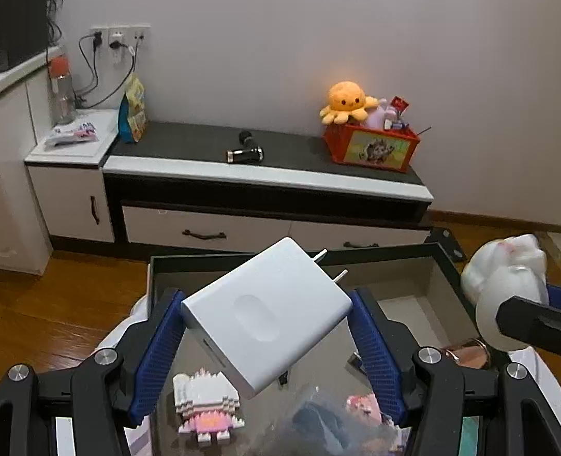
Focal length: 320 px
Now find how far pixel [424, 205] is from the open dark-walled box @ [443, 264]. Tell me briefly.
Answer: Best guess: 93.2 centimetres.
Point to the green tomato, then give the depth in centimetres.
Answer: I can't spot any green tomato.
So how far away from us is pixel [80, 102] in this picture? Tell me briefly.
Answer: That's 103.2 centimetres.
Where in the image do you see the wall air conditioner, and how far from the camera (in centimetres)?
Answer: I don't see the wall air conditioner anywhere in the frame.
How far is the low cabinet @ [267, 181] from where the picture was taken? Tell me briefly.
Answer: Depth: 98.4 centimetres.
